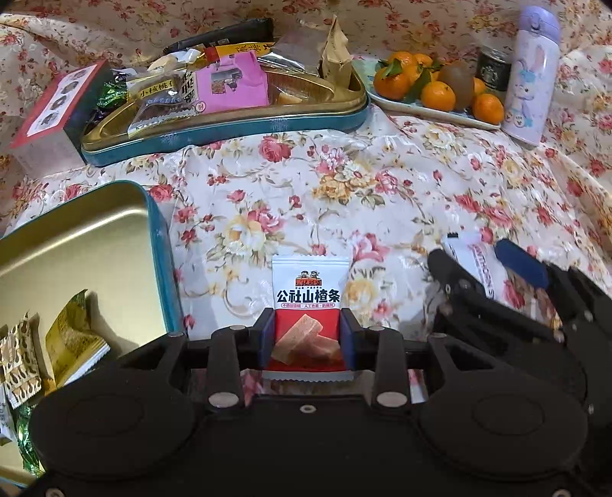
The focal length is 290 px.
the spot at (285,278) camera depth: 17 cm
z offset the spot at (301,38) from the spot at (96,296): 11 cm
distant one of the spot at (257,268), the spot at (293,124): the spot at (293,124)
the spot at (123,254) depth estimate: 18 cm
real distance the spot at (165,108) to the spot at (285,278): 19 cm
